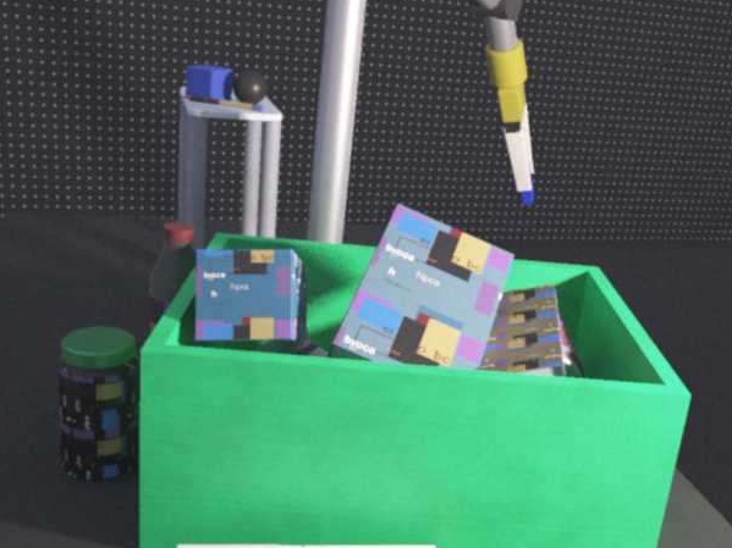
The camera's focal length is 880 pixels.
nearer the camera, the book at 424,297 or the surface at 9,336:
book at 424,297
nearer the camera, the pencil at 225,103 or the surface at 240,446:
surface at 240,446
nearer the camera, the surface at 116,427 or the surface at 40,402:
surface at 116,427
